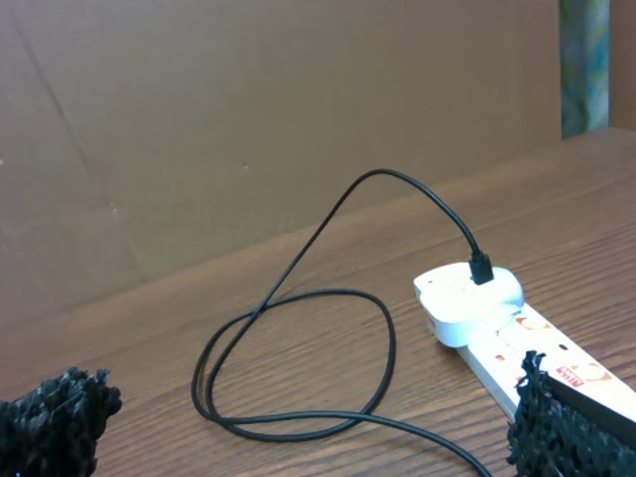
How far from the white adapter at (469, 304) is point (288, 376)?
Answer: Approximately 165 mm.
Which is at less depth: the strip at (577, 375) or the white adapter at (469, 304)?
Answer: The strip is closest.
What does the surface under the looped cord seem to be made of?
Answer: It seems to be made of wood or a wood-look laminate.
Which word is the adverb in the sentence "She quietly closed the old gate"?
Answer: Quietly
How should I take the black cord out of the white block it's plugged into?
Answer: Grip the connector, not the cord
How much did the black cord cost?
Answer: I can't tell its price from the photo.
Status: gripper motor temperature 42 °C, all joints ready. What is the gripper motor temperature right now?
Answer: 42 °C
